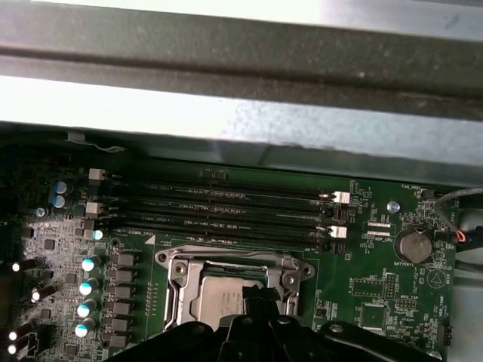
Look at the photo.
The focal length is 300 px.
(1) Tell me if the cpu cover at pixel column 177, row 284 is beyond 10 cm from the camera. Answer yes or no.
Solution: Yes.
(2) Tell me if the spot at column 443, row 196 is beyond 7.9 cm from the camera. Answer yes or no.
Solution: Yes.
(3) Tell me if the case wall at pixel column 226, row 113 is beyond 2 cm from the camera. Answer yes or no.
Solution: Yes.
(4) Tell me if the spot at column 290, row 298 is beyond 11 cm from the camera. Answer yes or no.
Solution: Yes.
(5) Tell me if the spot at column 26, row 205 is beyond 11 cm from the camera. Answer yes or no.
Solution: Yes.
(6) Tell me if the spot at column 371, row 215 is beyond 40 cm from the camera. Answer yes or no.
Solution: No.
